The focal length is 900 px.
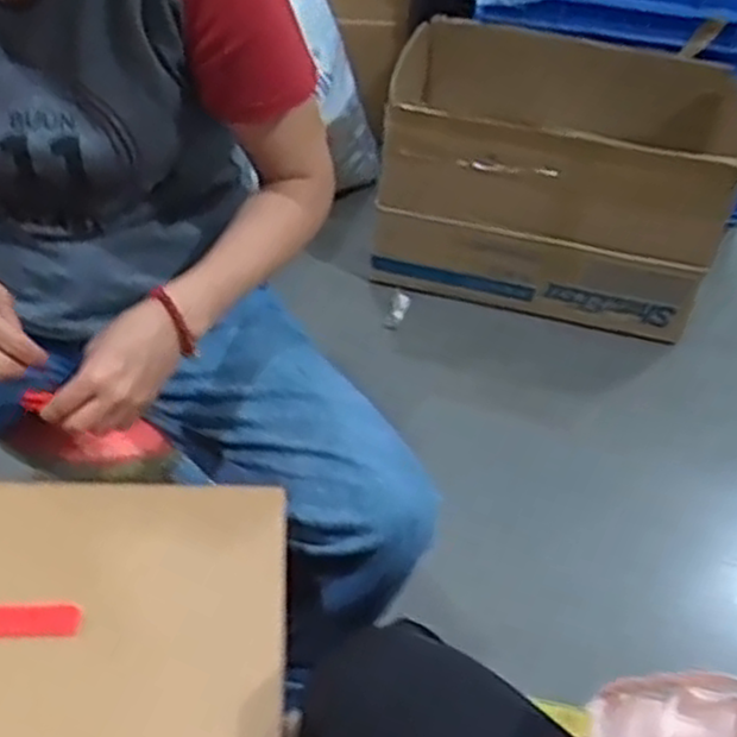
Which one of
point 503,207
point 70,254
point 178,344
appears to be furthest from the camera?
point 503,207

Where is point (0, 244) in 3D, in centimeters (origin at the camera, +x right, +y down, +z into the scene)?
(-33.6, -11.4, 81.4)

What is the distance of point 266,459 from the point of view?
2.567 ft

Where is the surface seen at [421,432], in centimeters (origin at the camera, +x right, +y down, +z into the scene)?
(8.6, 10.4, 147.7)

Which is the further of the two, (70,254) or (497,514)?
(497,514)

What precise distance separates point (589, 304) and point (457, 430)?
1.007 ft

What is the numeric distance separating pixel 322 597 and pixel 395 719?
0.288 m

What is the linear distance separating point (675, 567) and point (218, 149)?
1.148 m

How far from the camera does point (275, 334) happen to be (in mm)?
866

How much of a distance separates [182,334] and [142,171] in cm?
14.1

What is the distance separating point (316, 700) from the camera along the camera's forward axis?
1.630 feet

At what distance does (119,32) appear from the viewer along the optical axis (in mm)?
661

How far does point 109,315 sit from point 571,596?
1053mm

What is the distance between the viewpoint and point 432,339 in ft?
4.823

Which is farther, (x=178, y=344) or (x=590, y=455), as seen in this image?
(x=590, y=455)

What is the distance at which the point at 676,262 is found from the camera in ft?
4.749

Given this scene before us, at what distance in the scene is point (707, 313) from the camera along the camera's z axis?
151.3 centimetres

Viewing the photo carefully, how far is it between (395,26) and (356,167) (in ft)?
0.939

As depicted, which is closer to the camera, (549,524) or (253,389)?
(253,389)

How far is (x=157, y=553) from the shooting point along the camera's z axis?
65.7 cm

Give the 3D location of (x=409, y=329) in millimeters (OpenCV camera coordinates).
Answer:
(68, -64, 1489)

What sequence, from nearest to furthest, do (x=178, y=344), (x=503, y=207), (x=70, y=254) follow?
(x=178, y=344)
(x=70, y=254)
(x=503, y=207)

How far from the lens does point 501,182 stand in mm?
1392
